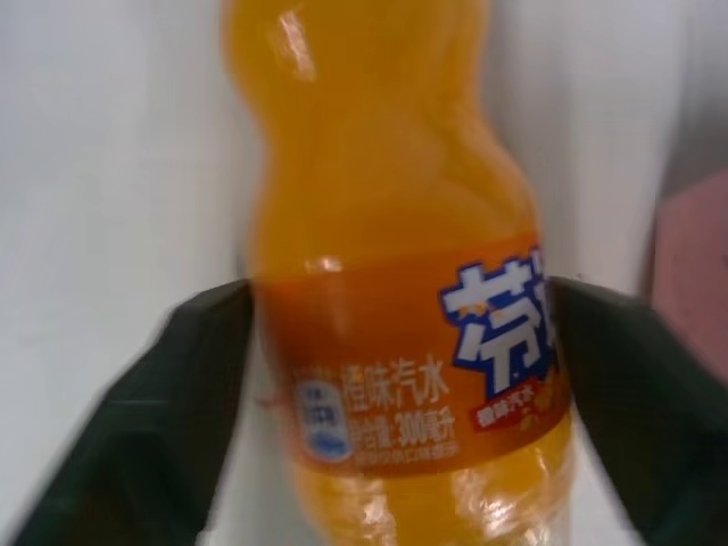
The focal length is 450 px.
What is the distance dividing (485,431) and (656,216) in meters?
0.089

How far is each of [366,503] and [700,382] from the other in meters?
0.056

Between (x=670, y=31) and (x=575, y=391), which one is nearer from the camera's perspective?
(x=575, y=391)

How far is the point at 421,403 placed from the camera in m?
0.075

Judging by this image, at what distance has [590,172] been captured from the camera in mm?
123

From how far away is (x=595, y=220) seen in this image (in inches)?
4.85

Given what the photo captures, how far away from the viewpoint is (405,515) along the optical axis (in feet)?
0.256

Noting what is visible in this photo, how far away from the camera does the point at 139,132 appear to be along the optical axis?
11.7 centimetres

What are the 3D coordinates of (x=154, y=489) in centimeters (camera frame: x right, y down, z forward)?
(-2.9, 3.0, 6.2)

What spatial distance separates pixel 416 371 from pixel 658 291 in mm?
88

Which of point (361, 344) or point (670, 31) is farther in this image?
point (670, 31)

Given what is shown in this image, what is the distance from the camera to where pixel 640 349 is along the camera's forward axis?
2.61 inches

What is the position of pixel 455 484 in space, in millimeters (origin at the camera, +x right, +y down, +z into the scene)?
(16, 36, 77)

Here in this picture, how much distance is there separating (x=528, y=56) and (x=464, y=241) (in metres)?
0.076

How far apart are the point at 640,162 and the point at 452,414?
9.6 cm

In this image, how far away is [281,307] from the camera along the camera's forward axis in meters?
0.082

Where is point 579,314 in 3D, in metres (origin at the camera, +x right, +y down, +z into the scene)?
(0.039, 0.007, 0.081)

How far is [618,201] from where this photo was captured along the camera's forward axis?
0.123 meters

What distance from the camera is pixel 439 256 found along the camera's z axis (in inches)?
2.89

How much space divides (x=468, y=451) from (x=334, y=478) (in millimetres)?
25
